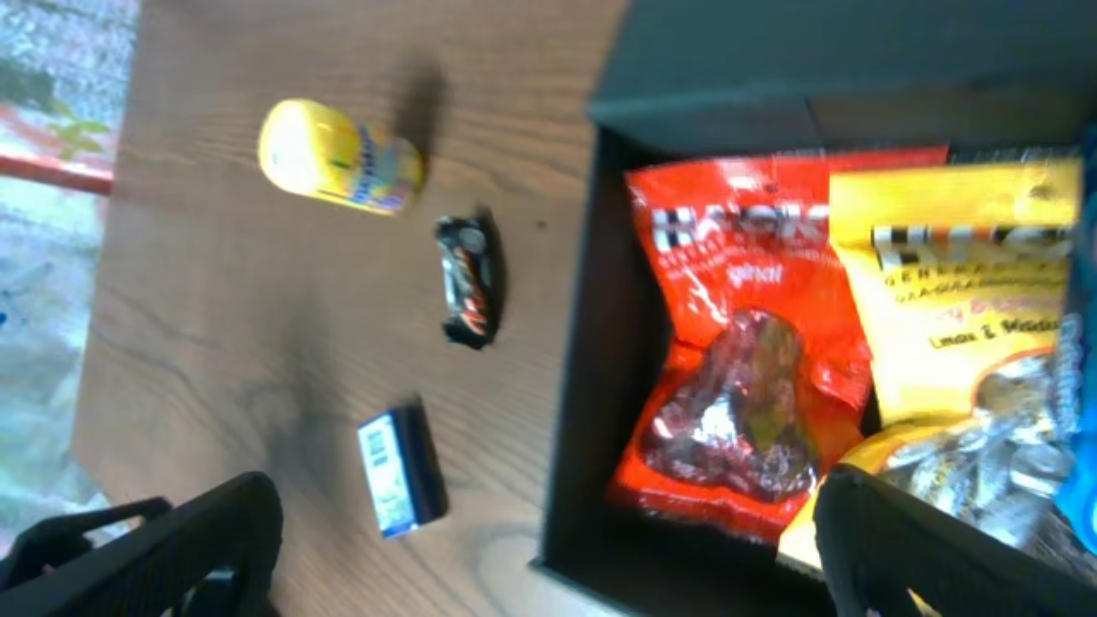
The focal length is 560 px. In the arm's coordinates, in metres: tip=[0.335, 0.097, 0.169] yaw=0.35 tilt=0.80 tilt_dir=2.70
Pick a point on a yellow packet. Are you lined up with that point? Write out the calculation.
Yellow packet: pixel (950, 233)
Where the gripper would land if lowered straight down: (761, 435)
Error right in the image ≈ 0.060 m
Error up in the image ≈ 0.069 m
Image right, in the arm's axes = (cos(yaw), sin(yaw)) = (cos(0.35), sin(0.35)) = (0.939, 0.343)
Image up, in the arm's axes = (-sin(yaw), cos(yaw)) = (-0.343, 0.939)
Move = error right × image right + error up × image up = 0.060 × (0.939, 0.343) + 0.069 × (-0.343, 0.939) = (0.033, 0.085) m
New position = tip + move = (0.335, 0.097) + (0.033, 0.085) = (0.368, 0.182) m
Distance to move = √(0.033² + 0.085²) = 0.091 m
Lined up (within 0.02 m)? 0.091 ≥ 0.02, so no
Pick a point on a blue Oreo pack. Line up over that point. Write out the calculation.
Blue Oreo pack: pixel (1075, 353)
Where the gripper would land if lowered straight down: (761, 435)
Error right in the image ≈ 0.083 m
Error up in the image ≈ 0.029 m
Image right, in the arm's axes = (cos(yaw), sin(yaw)) = (cos(0.35), sin(0.35)) = (0.939, 0.343)
Image up, in the arm's axes = (-sin(yaw), cos(yaw)) = (-0.343, 0.939)
Move = error right × image right + error up × image up = 0.083 × (0.939, 0.343) + 0.029 × (-0.343, 0.939) = (0.068, 0.056) m
New position = tip + move = (0.335, 0.097) + (0.068, 0.056) = (0.403, 0.153) m
Distance to move = √(0.068² + 0.056²) = 0.088 m
Lined up before moving (within 0.02 m)? 0.088 ≥ 0.02, so no
